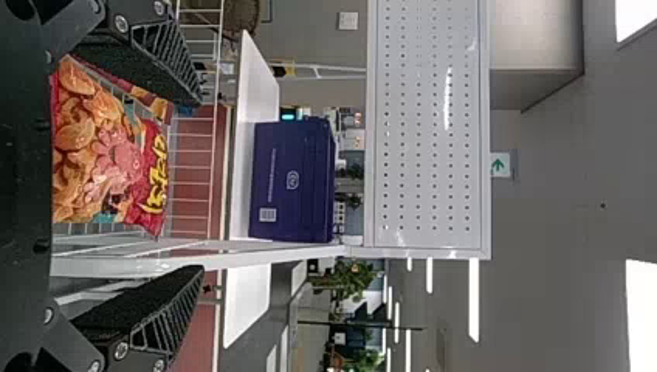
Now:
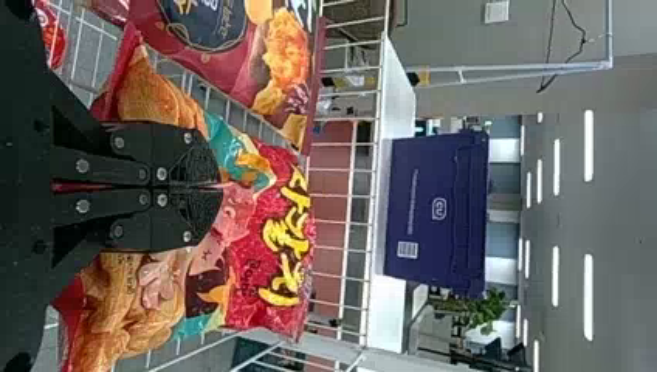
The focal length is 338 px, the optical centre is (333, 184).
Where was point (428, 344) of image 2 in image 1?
[308, 317]
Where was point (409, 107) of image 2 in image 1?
[272, 96]
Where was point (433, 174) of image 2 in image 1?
[287, 152]
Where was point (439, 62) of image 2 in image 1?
[300, 58]
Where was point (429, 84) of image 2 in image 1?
[296, 76]
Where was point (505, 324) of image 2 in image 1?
[374, 293]
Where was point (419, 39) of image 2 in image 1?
[285, 35]
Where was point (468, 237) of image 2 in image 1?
[314, 201]
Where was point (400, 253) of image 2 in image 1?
[262, 218]
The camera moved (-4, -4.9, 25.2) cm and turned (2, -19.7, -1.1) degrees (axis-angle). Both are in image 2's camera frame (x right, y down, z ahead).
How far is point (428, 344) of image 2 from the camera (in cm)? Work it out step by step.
Match in image 1: (308, 317)
Lens distortion: small
Corrected for the turn = (308, 317) rotated by (-2, 19.7, 1.1) degrees = (424, 336)
Shift in y = 336 - 344 = -8 px, too small to triangulate
Depth ≈ 665.5 cm
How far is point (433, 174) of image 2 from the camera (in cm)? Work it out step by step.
Match in image 1: (287, 152)
Lens distortion: small
Corrected for the turn = (287, 152) rotated by (-2, 19.7, 1.1) degrees = (405, 164)
Shift in x = 405 - 433 = -28 px
Pixels from centre = 405 - 333 = 72 px
Depth = (focal length * move right - pixels from centre * move ahead) / shift = (338 * (-4) - 72 * 25.2) / (-28) = (-1352 - 1814.4) / (-28) = -3166.4 / (-28) = 113.1 cm
